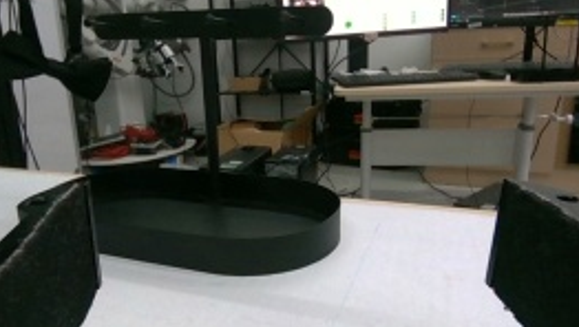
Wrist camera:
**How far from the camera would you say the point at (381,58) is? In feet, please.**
10.4 feet

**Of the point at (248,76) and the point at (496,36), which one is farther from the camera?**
the point at (248,76)

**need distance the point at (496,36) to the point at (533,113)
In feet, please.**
2.3 feet

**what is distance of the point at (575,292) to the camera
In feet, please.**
0.3 feet

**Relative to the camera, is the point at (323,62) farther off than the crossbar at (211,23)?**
yes

